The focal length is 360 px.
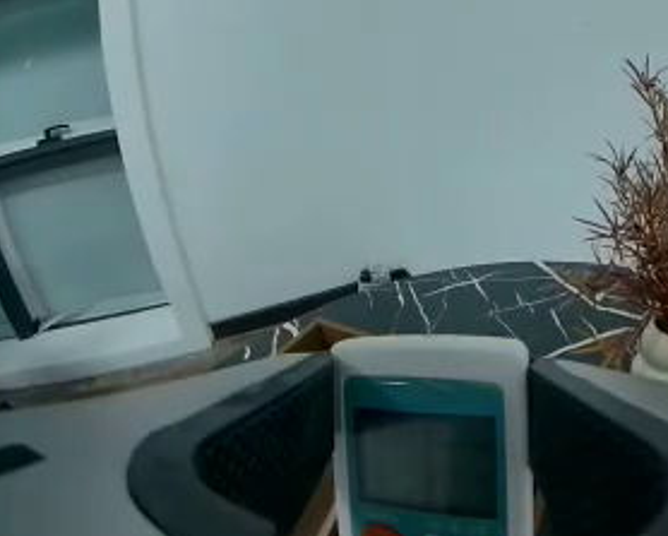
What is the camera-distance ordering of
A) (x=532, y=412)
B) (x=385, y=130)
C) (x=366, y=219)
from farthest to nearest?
(x=366, y=219) > (x=385, y=130) > (x=532, y=412)

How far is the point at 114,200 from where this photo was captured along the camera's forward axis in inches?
63.36

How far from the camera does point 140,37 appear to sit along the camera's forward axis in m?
1.12

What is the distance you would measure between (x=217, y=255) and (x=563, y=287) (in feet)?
4.50

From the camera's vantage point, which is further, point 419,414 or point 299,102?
point 299,102

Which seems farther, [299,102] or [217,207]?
[217,207]

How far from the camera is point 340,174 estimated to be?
1.48 metres

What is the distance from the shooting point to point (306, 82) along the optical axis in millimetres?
1285

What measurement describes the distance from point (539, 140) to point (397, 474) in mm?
703

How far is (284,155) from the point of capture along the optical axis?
55.17 inches

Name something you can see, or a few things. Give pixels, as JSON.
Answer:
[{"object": "white remote control", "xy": [433, 534]}]

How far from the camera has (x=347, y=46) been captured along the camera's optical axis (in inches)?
48.82

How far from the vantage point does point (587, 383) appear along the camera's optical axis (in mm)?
78

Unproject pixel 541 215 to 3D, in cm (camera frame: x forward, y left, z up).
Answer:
(67.8, -43.5, 10.0)

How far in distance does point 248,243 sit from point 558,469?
1.53 m

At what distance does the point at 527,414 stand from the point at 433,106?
1059 millimetres

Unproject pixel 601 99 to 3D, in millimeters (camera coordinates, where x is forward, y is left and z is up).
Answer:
(433, -424, 262)

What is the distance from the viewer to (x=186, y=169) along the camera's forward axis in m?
1.37
